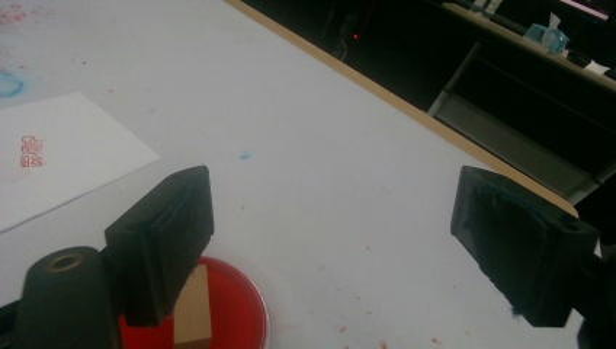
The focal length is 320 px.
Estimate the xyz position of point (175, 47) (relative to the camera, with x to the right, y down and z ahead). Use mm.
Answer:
(-163, -157, 388)

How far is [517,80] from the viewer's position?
4.713 ft

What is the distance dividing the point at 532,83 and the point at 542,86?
4.1 centimetres

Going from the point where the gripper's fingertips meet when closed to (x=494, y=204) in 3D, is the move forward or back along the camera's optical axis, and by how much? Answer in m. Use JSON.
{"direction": "back", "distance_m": 0.033}

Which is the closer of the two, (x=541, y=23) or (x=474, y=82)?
(x=541, y=23)

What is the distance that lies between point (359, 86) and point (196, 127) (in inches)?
11.09

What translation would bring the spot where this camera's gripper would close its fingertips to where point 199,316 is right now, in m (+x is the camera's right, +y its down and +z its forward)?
(-0.055, 0.055, 0.023)

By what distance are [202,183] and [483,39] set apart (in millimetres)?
1375

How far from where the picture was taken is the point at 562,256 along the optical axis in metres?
0.063

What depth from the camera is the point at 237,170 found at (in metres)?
0.263

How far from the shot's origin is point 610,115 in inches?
51.96

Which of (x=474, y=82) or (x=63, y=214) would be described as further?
(x=474, y=82)

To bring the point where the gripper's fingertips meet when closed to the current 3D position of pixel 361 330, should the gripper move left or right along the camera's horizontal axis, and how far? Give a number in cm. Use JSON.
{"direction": "right", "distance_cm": 2.4}

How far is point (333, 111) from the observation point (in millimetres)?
396

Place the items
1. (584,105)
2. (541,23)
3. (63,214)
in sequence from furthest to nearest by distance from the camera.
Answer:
(584,105) → (541,23) → (63,214)

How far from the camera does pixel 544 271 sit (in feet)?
0.215

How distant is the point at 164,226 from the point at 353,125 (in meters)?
0.337

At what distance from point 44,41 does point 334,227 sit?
0.337m

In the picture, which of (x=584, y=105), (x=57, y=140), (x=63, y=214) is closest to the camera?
(x=63, y=214)

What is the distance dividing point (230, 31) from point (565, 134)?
160.9cm

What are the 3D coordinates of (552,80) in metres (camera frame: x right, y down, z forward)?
(0.947, -0.361, 1.209)

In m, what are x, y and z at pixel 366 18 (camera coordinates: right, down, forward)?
(0.332, -0.873, 1.761)

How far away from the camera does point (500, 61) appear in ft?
4.737

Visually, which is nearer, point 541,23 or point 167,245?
point 167,245

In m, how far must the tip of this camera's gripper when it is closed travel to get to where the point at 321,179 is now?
0.179

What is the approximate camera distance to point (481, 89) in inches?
60.17

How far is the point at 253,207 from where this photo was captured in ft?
0.791
